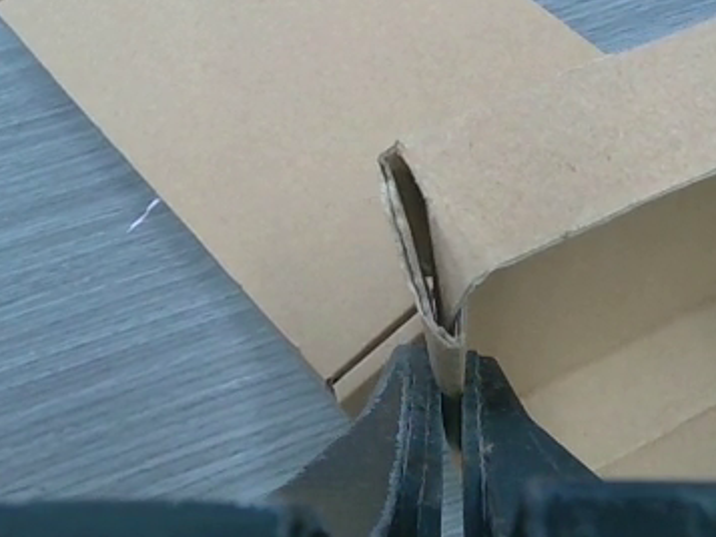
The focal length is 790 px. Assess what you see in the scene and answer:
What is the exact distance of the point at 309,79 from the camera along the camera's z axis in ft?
0.837

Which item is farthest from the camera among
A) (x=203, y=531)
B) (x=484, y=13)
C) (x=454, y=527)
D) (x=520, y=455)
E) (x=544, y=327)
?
(x=484, y=13)

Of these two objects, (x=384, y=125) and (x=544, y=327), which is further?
(x=384, y=125)

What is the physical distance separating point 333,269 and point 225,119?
6.5 centimetres

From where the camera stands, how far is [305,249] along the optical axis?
0.229 m

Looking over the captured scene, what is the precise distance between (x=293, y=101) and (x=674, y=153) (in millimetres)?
163

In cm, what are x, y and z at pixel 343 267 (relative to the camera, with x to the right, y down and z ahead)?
(-0.3, 0.0, 22.5)

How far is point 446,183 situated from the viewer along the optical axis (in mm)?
113

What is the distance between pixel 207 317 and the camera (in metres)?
0.262

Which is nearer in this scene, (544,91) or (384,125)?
(544,91)

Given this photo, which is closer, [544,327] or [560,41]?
[544,327]

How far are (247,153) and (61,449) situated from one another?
10.7 centimetres

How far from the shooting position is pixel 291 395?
0.245m

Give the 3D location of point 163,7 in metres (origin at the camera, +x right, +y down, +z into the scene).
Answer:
(-0.065, -0.089, 0.280)

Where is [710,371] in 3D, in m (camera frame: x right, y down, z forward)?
(0.102, 0.030, 0.216)

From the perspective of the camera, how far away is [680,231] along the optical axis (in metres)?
0.174

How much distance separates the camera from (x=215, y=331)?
25.9 centimetres

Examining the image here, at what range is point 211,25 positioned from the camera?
27.2 centimetres

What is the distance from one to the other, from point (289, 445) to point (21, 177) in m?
0.145

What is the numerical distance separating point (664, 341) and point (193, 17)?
18.7 cm

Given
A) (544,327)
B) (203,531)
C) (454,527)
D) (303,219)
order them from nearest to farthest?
(203,531) < (544,327) < (454,527) < (303,219)

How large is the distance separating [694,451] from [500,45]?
0.451 feet

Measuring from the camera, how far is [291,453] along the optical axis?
23.7 centimetres
